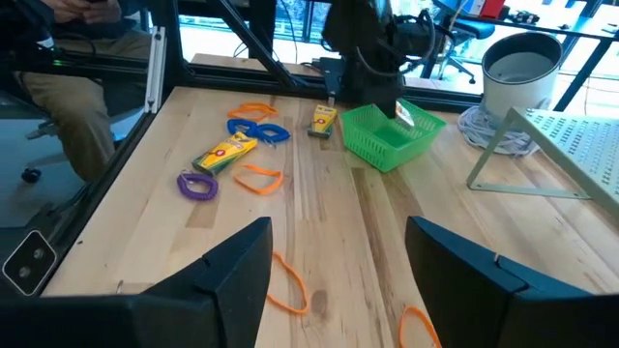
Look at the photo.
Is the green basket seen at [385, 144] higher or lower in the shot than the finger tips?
Higher.
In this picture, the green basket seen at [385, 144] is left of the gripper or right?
Right.
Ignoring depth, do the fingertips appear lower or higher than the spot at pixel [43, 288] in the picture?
Higher.
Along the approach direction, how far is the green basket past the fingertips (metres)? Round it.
0.34 meters.
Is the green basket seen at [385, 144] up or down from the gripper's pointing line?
Down.
